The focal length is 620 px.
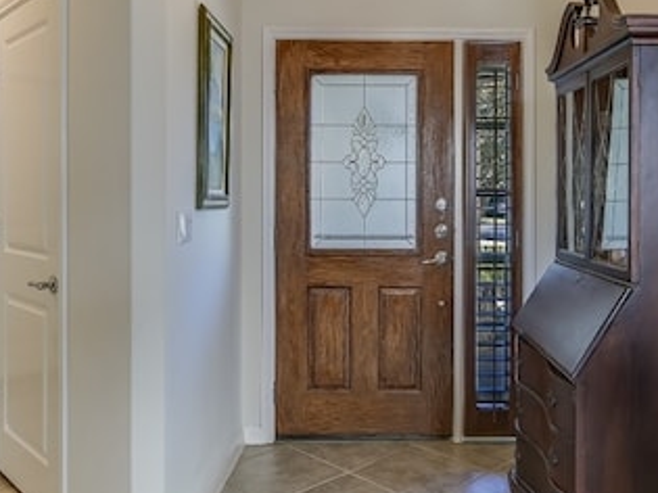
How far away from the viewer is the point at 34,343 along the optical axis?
2.63m

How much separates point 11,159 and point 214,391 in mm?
1308

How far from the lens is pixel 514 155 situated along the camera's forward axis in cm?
317

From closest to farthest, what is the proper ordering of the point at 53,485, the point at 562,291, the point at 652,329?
1. the point at 652,329
2. the point at 562,291
3. the point at 53,485

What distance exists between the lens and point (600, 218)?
2003 mm

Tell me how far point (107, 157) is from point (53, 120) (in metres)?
0.44

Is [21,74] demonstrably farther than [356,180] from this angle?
No

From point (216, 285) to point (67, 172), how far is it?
82 cm

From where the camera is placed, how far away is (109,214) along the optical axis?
2.10 m

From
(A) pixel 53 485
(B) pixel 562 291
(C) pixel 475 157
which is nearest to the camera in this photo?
(B) pixel 562 291

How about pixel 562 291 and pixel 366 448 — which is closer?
pixel 562 291

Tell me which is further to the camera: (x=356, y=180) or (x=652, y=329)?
(x=356, y=180)

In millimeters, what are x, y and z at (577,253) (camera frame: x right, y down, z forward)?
(930, 26, 2221)

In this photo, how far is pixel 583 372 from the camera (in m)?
1.77

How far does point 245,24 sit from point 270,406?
2040mm

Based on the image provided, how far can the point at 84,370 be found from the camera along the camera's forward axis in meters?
2.25

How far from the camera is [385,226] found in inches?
129

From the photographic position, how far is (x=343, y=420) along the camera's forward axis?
339cm

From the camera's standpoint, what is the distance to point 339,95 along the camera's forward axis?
3.27 m

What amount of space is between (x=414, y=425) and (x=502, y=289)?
864 millimetres

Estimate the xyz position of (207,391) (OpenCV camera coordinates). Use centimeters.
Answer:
(-50, 60, 272)

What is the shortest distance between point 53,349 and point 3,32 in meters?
1.42

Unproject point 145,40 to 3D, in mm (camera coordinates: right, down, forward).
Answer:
(-576, -659, 1992)
